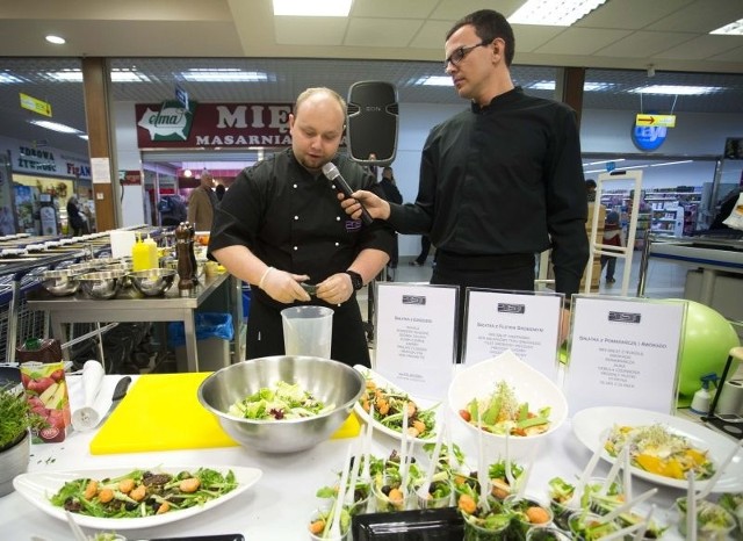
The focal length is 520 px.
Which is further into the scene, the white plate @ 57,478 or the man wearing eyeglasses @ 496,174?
The man wearing eyeglasses
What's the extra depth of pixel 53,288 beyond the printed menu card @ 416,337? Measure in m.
Approx. 0.83 meters
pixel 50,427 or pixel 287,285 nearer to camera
Pixel 50,427
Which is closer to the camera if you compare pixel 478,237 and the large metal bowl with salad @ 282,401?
The large metal bowl with salad @ 282,401
